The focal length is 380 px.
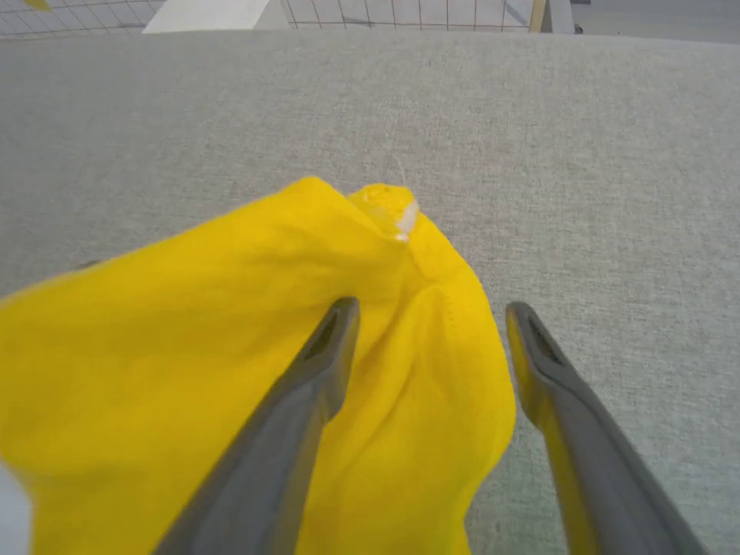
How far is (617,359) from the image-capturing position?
117mm

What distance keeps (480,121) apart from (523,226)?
6.5 cm

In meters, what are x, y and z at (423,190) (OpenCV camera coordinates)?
(0.024, -0.038, 0.163)

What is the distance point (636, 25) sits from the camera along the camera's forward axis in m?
0.723

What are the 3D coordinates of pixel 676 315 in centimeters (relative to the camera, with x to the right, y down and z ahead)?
(10.7, 1.4, 12.0)

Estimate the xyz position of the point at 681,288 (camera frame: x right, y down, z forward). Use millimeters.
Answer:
(113, 4, 124)

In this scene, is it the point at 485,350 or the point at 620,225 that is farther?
the point at 620,225

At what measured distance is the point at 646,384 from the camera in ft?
0.369

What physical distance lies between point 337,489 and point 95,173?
7.68 inches

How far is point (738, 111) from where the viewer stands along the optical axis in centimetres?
16.0

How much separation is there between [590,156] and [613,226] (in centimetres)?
3.9

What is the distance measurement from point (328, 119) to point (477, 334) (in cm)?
13.7

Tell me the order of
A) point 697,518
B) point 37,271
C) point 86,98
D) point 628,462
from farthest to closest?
1. point 86,98
2. point 37,271
3. point 697,518
4. point 628,462

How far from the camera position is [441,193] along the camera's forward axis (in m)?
0.161

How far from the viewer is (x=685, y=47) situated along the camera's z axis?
19.0 cm

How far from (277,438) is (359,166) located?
0.437 ft

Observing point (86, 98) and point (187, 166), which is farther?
point (86, 98)

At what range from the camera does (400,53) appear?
0.718 ft

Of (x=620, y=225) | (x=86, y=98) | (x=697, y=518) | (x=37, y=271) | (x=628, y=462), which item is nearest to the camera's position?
(x=628, y=462)

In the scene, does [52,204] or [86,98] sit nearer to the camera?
[52,204]

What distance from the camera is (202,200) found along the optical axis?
0.182 metres

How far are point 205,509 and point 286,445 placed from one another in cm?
1.5

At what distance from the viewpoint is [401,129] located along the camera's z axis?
0.605 feet
